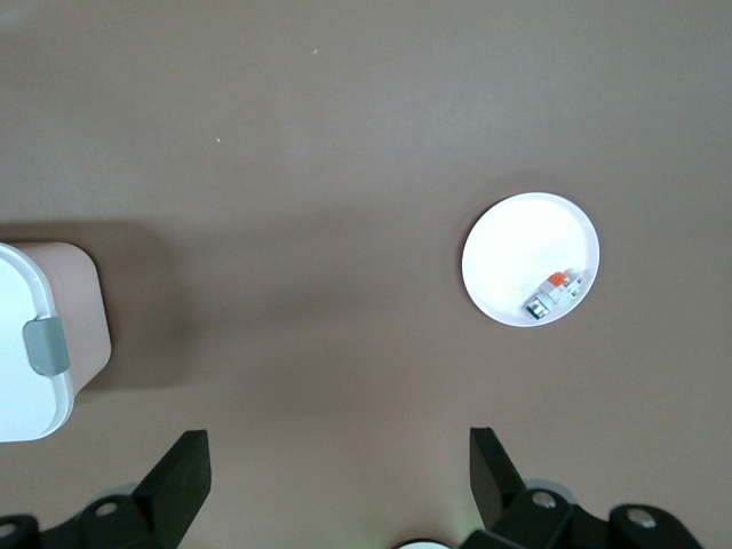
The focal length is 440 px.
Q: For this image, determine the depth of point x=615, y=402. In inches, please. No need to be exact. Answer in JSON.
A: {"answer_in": 26}
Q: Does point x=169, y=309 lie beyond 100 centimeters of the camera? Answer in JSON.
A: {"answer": false}
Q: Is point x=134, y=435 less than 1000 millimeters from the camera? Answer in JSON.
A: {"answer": true}
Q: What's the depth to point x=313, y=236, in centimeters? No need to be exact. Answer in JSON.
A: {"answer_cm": 61}
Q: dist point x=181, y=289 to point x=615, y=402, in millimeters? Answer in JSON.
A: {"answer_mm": 664}
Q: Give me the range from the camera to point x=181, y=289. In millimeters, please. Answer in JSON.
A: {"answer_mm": 626}
